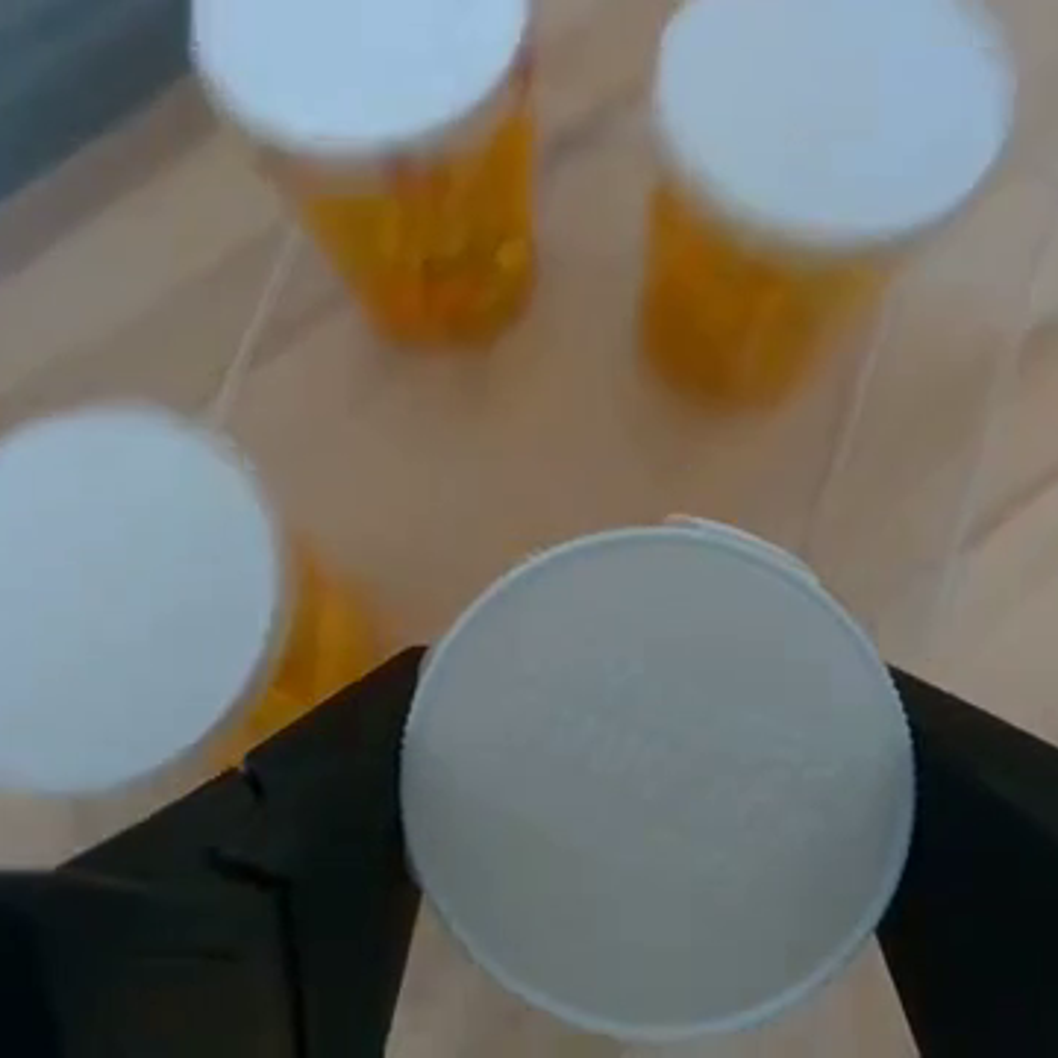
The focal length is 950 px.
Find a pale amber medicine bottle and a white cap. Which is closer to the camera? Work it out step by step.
Pale amber medicine bottle: pixel (368, 89), depth ≈ 12.1 cm
White cap: pixel (656, 762), depth ≈ 7.9 cm
Comparison: 7.9 < 12.1
Answer: white cap
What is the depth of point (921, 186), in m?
0.119
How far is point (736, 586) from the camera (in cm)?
8.2
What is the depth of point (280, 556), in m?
0.110
